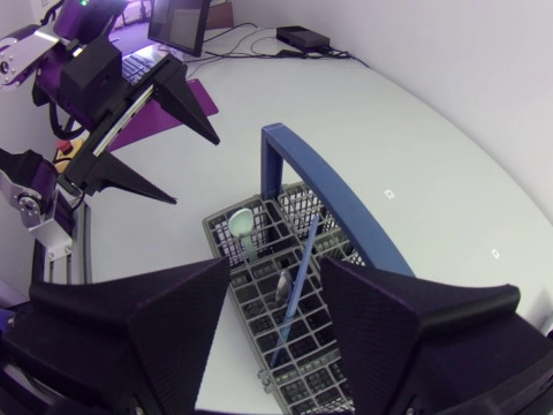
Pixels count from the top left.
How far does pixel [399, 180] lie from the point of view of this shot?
about 443 millimetres
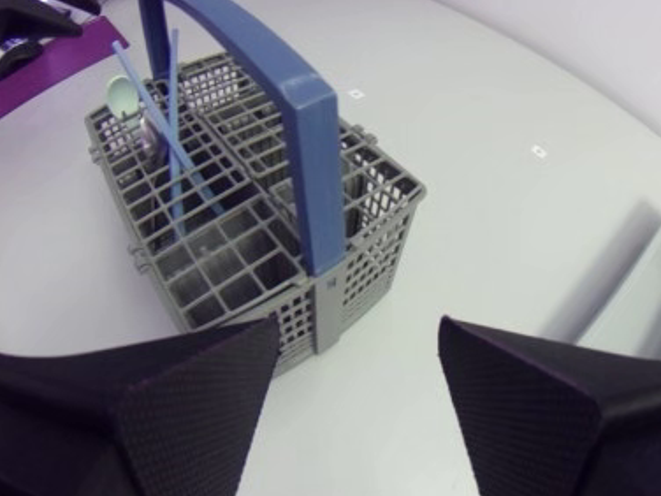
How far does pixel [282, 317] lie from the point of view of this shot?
about 190 millimetres
